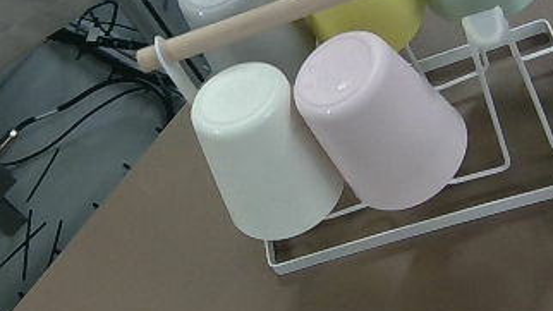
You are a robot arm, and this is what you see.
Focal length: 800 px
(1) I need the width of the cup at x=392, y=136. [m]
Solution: 0.064 m
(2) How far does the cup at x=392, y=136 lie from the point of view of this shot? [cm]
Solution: 41.4 cm
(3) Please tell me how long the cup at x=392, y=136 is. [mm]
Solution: 102 mm
